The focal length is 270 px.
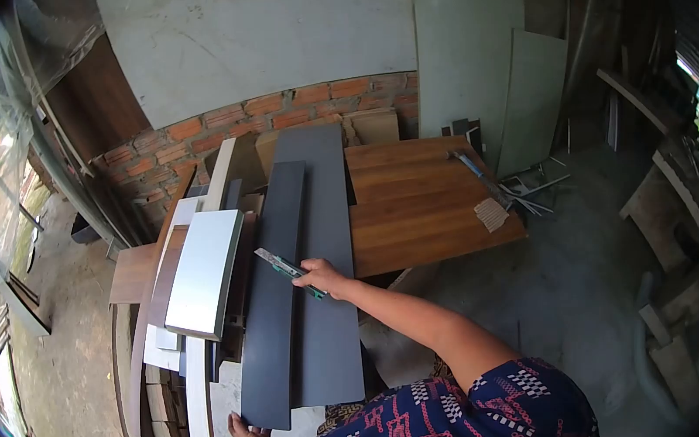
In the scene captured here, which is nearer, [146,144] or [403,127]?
[146,144]

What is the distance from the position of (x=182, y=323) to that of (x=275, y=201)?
40.2 centimetres

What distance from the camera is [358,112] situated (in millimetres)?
1146

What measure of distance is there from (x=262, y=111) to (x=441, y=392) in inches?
43.62

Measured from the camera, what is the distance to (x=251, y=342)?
48.8 cm

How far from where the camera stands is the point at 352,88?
108.2 centimetres

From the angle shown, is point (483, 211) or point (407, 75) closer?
point (483, 211)

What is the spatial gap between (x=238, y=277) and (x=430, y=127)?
1004 mm

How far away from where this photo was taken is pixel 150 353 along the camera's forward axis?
0.431 metres

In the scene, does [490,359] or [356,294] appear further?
[356,294]

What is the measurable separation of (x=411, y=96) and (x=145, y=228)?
1.572 m

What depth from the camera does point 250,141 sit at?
1.038 m

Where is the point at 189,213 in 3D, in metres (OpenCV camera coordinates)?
(-0.431, -0.010, 0.629)

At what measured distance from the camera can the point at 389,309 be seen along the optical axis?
419mm

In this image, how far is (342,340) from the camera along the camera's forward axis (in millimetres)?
508

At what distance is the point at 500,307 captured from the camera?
3.643ft

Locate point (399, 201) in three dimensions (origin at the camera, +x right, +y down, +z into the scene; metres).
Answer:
(0.139, -0.048, 0.735)

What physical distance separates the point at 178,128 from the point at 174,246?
664 millimetres

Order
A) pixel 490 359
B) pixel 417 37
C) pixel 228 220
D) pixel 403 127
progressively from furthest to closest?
pixel 403 127
pixel 417 37
pixel 228 220
pixel 490 359

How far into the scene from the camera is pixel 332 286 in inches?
18.65

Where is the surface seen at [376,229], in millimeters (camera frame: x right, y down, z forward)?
(69, 28, 687)

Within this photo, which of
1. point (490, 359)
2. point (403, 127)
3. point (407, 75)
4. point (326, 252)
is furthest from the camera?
point (403, 127)

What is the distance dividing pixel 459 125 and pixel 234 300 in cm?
116.9
